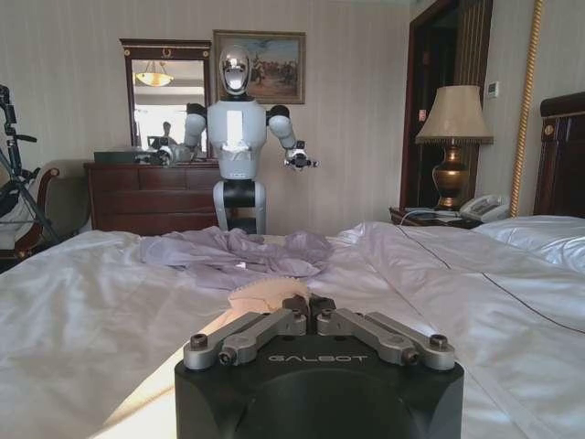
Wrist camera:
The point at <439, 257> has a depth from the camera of 3 ft.
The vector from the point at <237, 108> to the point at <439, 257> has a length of 4 ft.
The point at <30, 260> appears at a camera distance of 4 ft.
